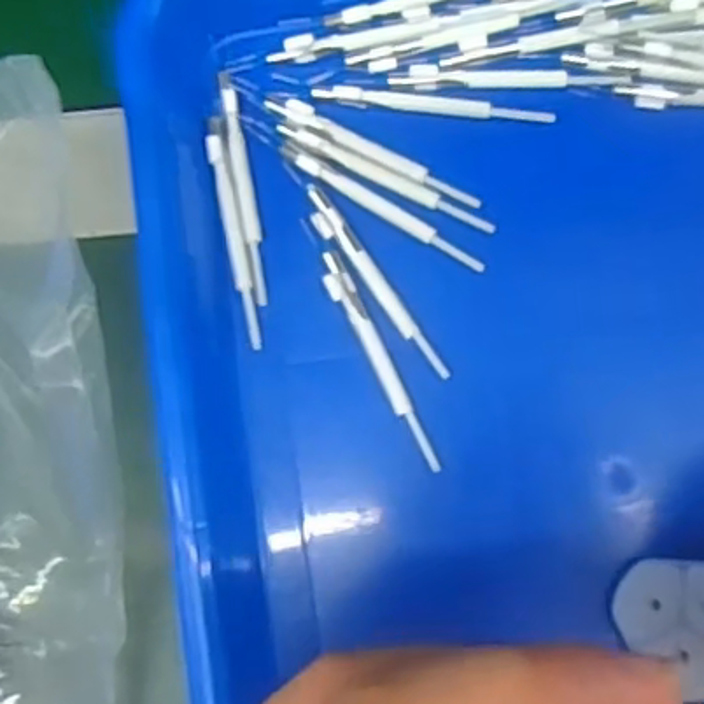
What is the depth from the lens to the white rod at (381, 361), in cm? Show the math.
Edges: (322, 254), (441, 469)
Real size across the view ≈ 7.2 cm
Size in the image = √((441 - 322)² + (469 - 254)²) = 246 px
Focal length ≈ 1000 px
Depth = focal length × real size / size in the image = 1000 × 7.2 / 246 = 29.3 cm
